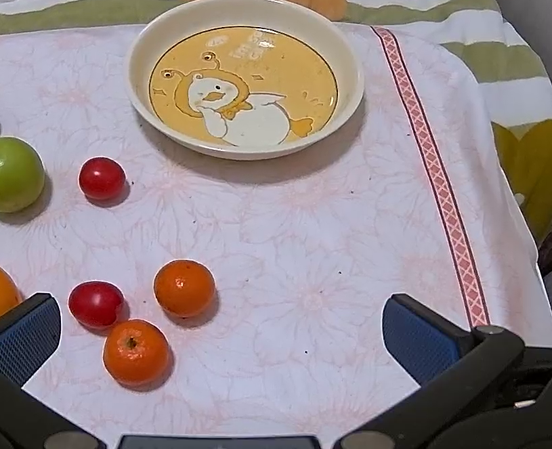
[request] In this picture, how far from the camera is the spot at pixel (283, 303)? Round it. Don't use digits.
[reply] Thirty-three centimetres
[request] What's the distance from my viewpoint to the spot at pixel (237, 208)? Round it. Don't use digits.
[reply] Thirty-seven centimetres
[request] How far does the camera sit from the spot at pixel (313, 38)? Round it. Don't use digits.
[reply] Forty-five centimetres
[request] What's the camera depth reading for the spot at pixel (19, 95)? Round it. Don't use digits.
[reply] Forty-one centimetres
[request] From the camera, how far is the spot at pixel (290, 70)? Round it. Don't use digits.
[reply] Forty-four centimetres
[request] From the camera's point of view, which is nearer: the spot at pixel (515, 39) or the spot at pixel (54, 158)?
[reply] The spot at pixel (54, 158)
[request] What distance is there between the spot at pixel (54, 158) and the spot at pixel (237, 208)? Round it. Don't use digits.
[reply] Fifteen centimetres
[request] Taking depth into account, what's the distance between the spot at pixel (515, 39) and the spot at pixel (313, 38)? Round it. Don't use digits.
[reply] Forty-nine centimetres
